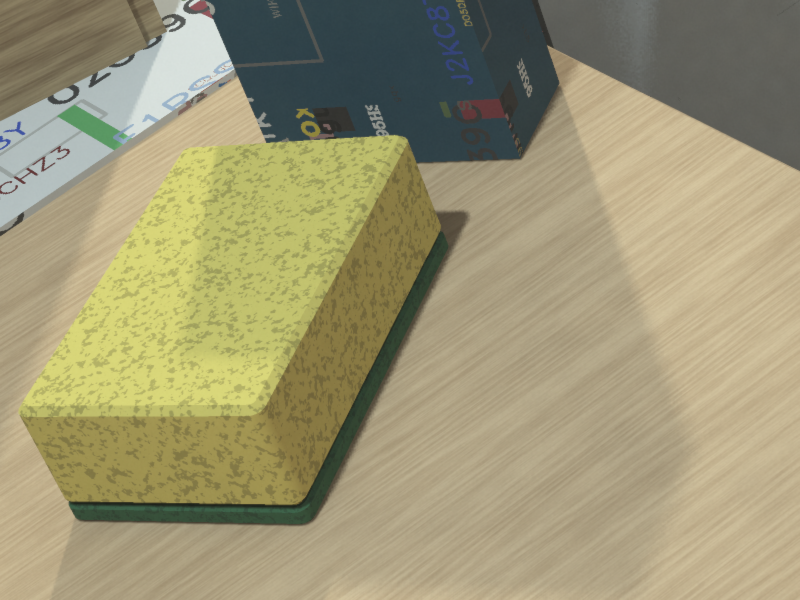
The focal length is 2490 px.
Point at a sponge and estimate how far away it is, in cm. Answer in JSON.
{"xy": [239, 334], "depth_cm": 64.3}
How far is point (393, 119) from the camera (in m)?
0.747
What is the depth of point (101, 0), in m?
0.849
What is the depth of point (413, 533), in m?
0.624
